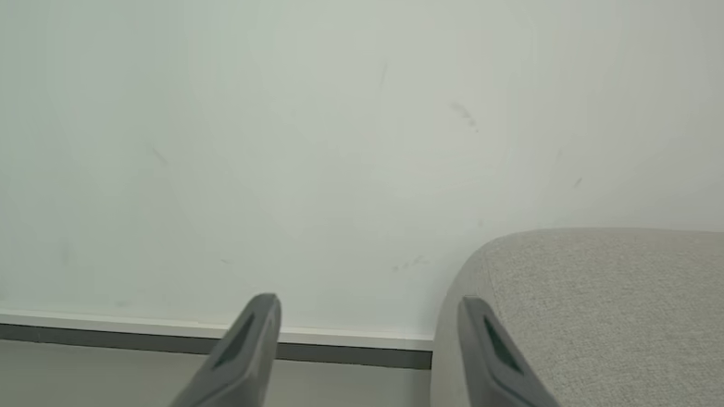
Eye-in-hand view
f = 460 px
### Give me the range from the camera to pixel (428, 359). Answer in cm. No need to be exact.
75 centimeters

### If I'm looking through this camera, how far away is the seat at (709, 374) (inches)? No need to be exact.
10 inches

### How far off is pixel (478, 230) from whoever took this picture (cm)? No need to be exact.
65 centimeters

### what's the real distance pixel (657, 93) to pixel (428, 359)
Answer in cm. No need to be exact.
51 centimeters

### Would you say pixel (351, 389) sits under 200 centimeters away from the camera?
yep

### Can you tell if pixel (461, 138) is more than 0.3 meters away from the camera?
yep

